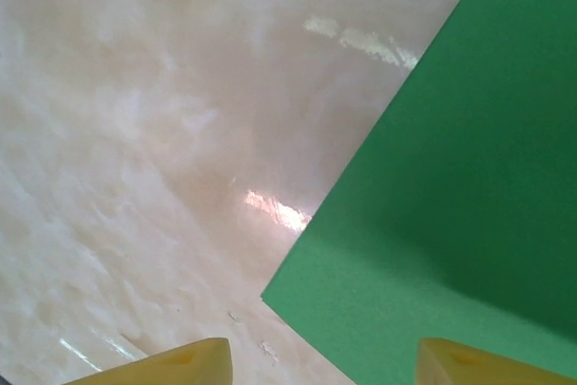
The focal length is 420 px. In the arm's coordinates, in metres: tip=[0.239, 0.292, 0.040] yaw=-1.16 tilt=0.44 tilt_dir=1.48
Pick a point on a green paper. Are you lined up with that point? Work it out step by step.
Green paper: at (488, 222)
Where the gripper would land: (364, 297)
Gap right in the picture ≈ 0.031 m
Gap up in the picture ≈ 0.027 m
Picture right, in the arm's axes = (cos(yaw), sin(yaw)) = (cos(-1.16), sin(-1.16)) = (0.399, -0.917)
Picture up, in the arm's axes = (-sin(yaw), cos(yaw)) = (0.917, 0.399)
Move = gap right · picture right + gap up · picture up = 0.031 · (0.399, -0.917) + 0.027 · (0.917, 0.399) = (0.037, -0.018) m
New position = tip + move = (0.239, 0.292) + (0.037, -0.018) = (0.276, 0.274) m
Length of the move = √(0.037² + (-0.018)²) = 0.041 m
Lined up (within 0.02 m)? 0.041 ≥ 0.02, so no
